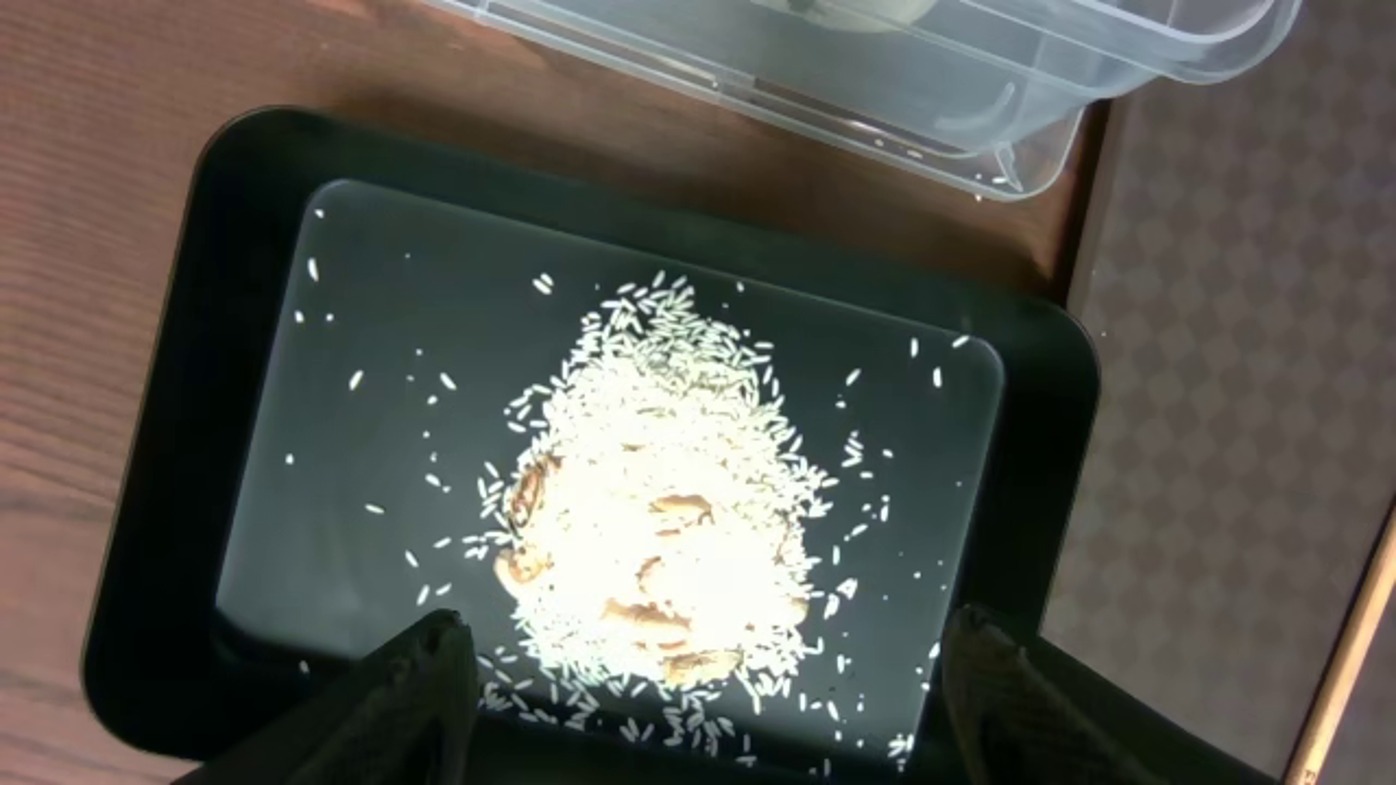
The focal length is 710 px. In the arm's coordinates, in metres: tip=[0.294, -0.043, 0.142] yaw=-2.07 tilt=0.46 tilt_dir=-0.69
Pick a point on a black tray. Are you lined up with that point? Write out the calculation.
Black tray: pixel (321, 188)
Where the gripper would land: (659, 489)
Offset right in the image ≈ -0.112 m
Offset up in the image ≈ 0.099 m
Image right, in the arm's axes = (cos(yaw), sin(yaw)) = (cos(-2.07), sin(-2.07)) = (-0.479, -0.878)
Image up, in the arm's axes = (-sin(yaw), cos(yaw)) = (0.878, -0.479)
Move = offset right · image right + offset up · image up = -0.112 · (-0.479, -0.878) + 0.099 · (0.878, -0.479) = (0.141, 0.051) m
New position = tip + move = (0.294, -0.043) + (0.141, 0.051) = (0.435, 0.008) m
Length of the move = √(0.141² + 0.051²) = 0.150 m
Lined up (within 0.02 m)? 0.150 ≥ 0.02, so no
